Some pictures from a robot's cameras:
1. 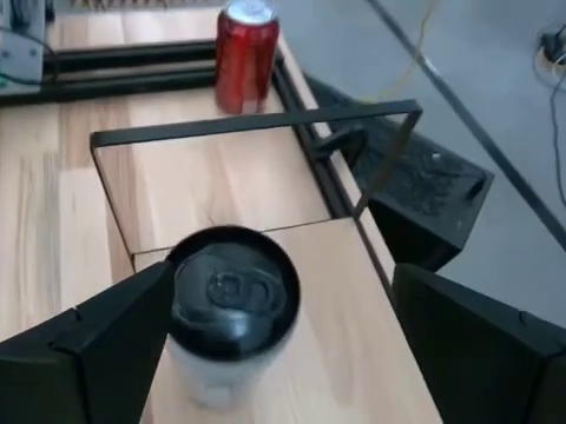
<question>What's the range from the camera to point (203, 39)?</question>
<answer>515 mm</answer>
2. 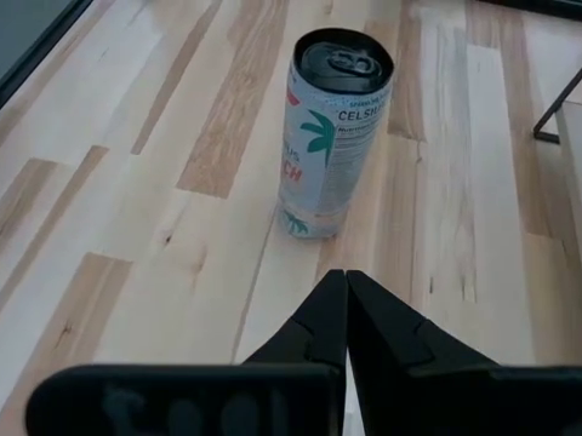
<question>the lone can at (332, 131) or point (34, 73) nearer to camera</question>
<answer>the lone can at (332, 131)</answer>
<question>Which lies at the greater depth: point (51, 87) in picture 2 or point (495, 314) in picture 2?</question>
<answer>point (51, 87) in picture 2</answer>
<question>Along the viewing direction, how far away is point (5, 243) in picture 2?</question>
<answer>312 mm</answer>
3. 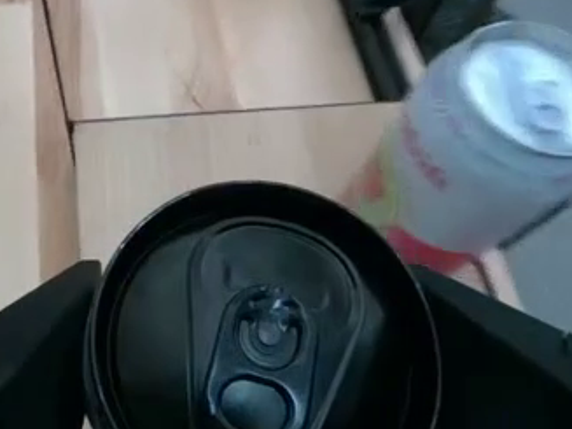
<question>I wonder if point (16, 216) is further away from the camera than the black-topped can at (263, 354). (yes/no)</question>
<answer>yes</answer>
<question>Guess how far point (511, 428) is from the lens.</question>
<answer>78 mm</answer>
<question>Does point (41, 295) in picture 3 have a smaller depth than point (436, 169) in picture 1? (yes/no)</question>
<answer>yes</answer>
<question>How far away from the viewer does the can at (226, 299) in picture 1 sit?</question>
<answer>141 mm</answer>
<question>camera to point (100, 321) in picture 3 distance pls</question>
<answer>82 mm</answer>
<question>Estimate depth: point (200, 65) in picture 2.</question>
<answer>432 mm</answer>
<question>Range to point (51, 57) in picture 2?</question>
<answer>423 mm</answer>
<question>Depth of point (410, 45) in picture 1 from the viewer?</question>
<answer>2188 mm</answer>
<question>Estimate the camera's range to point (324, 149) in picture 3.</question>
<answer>318 mm</answer>
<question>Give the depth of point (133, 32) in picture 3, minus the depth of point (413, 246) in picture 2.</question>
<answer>54 mm</answer>
